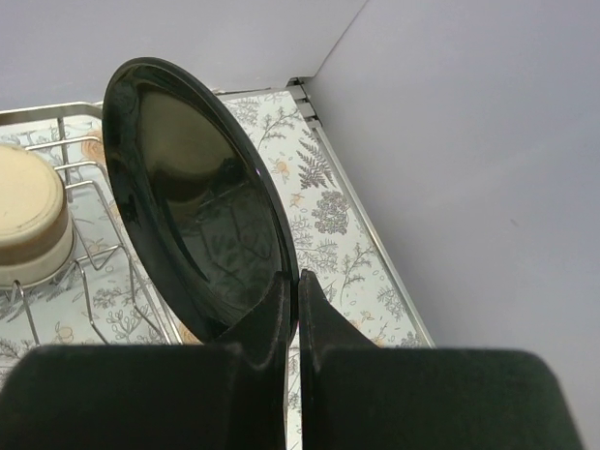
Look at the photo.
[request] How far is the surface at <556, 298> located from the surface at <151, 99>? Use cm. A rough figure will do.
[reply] Roughly 41 centimetres
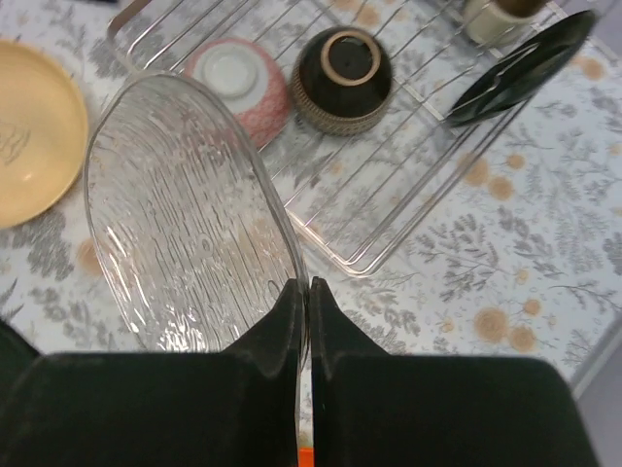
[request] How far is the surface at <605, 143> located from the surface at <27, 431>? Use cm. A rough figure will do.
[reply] Roughly 60 centimetres
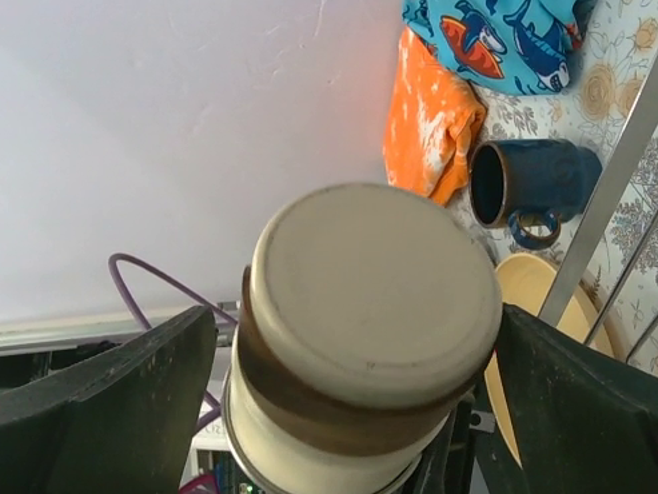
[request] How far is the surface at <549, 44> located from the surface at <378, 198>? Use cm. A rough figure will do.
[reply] Roughly 29 centimetres
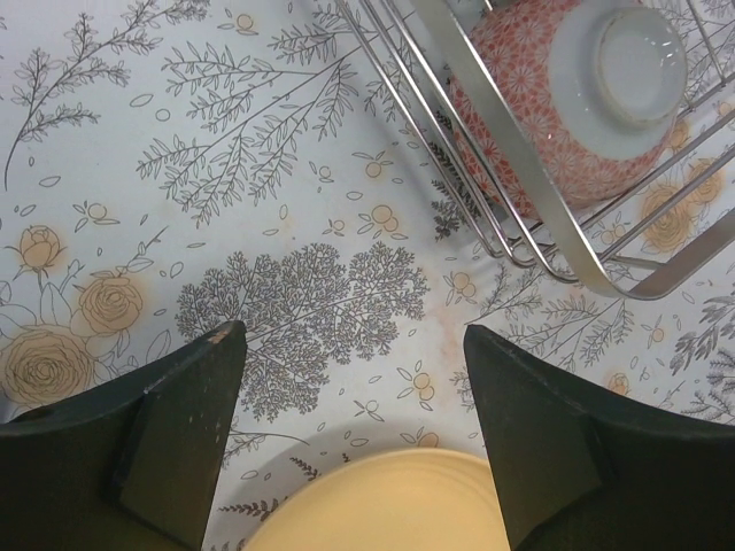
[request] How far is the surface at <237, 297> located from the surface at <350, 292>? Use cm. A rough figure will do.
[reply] Roughly 6 centimetres
